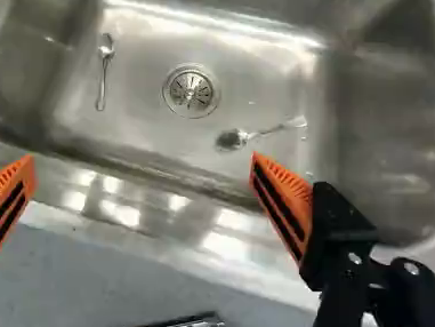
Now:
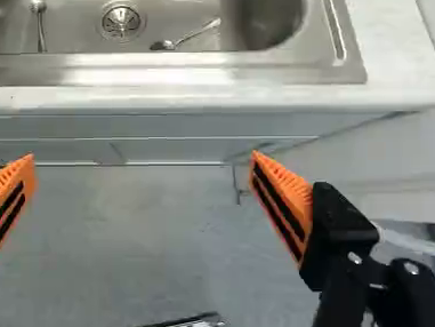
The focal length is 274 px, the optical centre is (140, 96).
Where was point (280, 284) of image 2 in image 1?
out of view
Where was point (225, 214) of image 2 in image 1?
hidden
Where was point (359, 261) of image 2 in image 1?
on the gripper
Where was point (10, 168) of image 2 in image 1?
on the gripper
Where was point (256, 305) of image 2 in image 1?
out of view
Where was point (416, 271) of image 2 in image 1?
on the gripper
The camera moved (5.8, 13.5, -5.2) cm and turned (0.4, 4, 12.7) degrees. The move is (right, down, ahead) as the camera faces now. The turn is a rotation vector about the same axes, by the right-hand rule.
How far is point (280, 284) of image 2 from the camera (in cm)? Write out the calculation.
In image 1: out of view, so can't triangulate
Depth ≈ 98.2 cm
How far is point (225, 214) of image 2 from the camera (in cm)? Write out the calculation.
In image 1: hidden, so can't triangulate
Depth ≈ 106.5 cm
